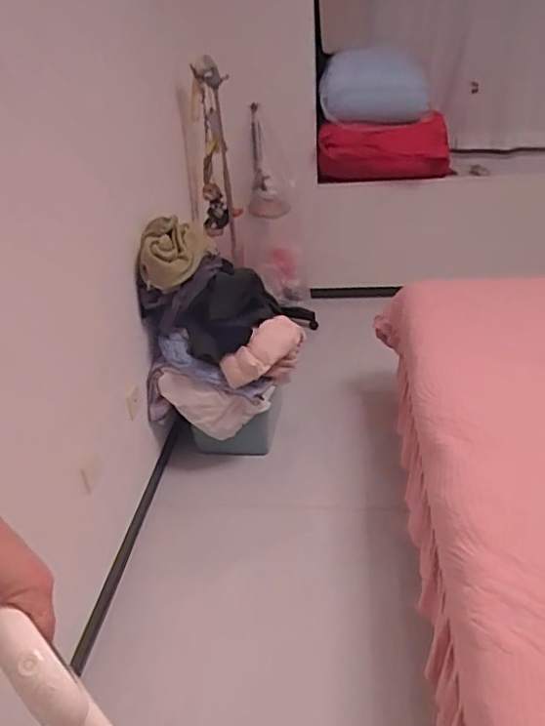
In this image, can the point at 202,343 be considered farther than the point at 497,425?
Yes

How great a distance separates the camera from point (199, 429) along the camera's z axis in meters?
1.949

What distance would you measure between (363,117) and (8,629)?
2.589 metres

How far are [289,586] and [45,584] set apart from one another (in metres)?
1.481

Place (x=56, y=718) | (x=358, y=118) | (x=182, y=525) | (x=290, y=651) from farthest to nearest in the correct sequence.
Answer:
(x=358, y=118), (x=182, y=525), (x=290, y=651), (x=56, y=718)

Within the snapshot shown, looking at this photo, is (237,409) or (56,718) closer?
(56,718)

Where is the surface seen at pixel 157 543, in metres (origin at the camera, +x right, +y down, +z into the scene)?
(-0.373, 0.585, 1.853)

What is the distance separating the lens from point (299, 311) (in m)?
2.794

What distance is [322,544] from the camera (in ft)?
6.074

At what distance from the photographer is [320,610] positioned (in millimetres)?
1741

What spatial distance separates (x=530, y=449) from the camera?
1.243 m

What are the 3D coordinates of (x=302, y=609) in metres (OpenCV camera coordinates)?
(0.092, 0.758, 1.754)

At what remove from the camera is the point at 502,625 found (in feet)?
2.888

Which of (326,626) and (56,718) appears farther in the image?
(326,626)

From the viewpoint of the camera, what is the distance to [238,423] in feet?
6.149

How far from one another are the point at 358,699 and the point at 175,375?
1072mm

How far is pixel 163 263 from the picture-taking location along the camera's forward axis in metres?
1.782

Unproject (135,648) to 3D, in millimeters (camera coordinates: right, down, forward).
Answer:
(-395, 823, 1644)

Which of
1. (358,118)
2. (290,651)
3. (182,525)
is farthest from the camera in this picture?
(358,118)

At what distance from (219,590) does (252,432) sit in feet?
1.666

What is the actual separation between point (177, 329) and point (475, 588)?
3.902 ft

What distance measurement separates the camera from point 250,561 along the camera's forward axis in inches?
72.64

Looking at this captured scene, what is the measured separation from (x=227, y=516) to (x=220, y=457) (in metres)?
0.220
